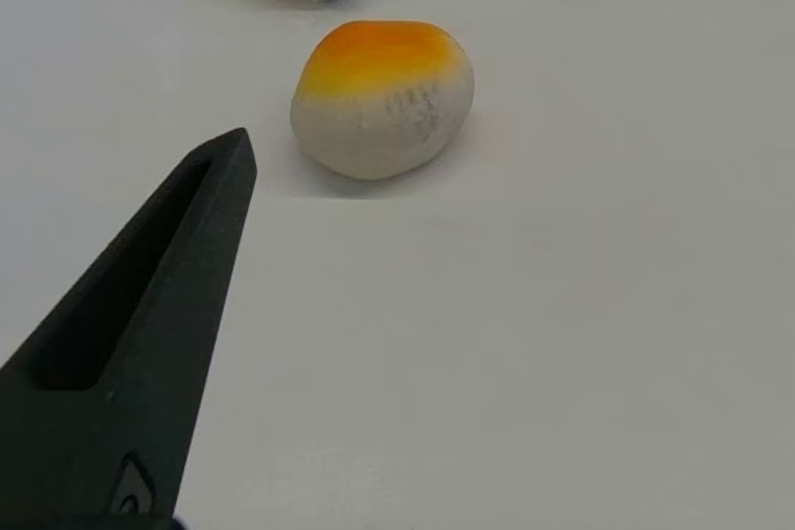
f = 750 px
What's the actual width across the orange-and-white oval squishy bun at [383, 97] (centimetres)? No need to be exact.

6cm

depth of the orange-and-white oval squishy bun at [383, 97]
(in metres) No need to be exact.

0.24m

